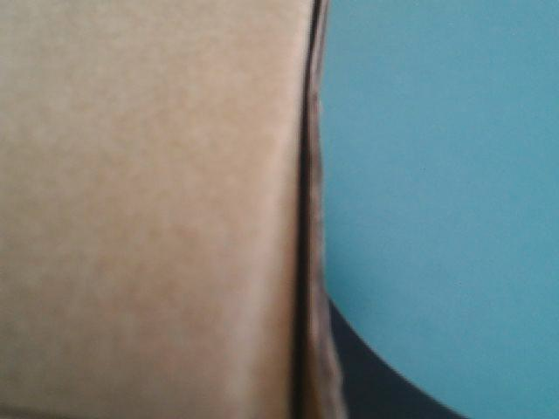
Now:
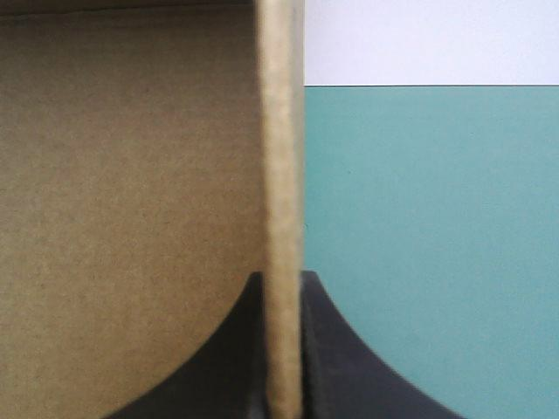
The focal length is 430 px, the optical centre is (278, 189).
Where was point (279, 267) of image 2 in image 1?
moved
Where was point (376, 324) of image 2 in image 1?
[381, 247]
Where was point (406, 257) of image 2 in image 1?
[448, 148]
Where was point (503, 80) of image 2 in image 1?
out of view
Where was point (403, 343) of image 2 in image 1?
[416, 280]
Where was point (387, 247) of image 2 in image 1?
[420, 128]
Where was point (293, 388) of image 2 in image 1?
moved
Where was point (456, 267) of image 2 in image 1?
[524, 175]
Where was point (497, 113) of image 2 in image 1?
out of view
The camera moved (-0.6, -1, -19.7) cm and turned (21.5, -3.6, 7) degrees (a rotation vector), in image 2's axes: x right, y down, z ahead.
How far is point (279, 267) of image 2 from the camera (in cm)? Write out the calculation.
Same point in image 1: it moved, so can't triangulate
Depth by eye: about 7.5 cm
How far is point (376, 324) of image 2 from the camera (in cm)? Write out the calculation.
Same point in image 1: (381, 247)
Lens distortion: small
With the camera's turn undone = (381, 247) rotated by (-21.5, 3.6, -7) degrees = (444, 414)
Shift in y = 414 - 324 = 90 px
Pixels from centre = 414 - 189 = 225 px
Depth = (focal length * move down - pixels from centre * move ahead) / shift = (430 * (-1) - 225 * (-19.7)) / 90 = (-430 - (-4432.5)) / 90 = 4002.5 / 90 = 44.5 cm
